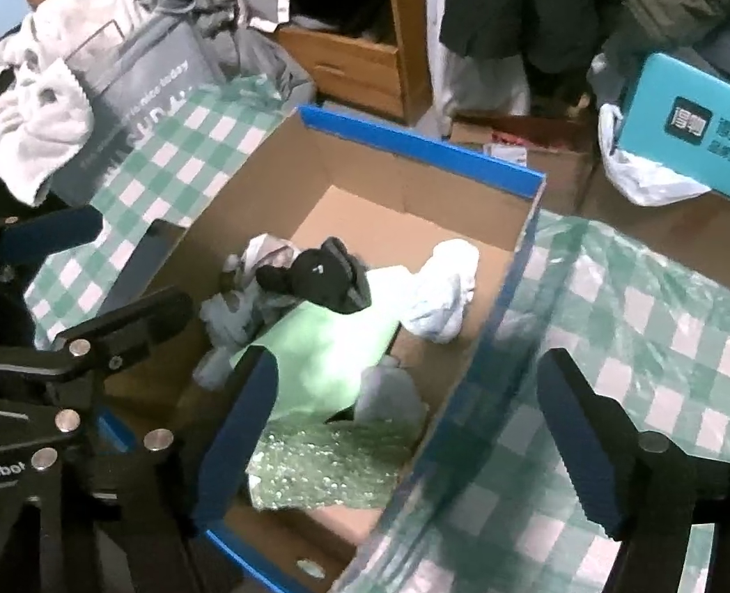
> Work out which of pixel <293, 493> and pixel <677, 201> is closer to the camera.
pixel <293, 493>
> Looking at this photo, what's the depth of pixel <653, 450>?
6.8 centimeters
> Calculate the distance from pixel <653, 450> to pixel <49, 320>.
58.5 centimeters
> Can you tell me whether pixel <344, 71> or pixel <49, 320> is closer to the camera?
pixel <49, 320>
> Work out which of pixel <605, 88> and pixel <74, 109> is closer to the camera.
pixel <74, 109>
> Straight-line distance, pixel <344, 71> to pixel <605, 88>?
57.5 centimeters
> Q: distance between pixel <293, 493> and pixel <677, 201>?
56.2 centimeters
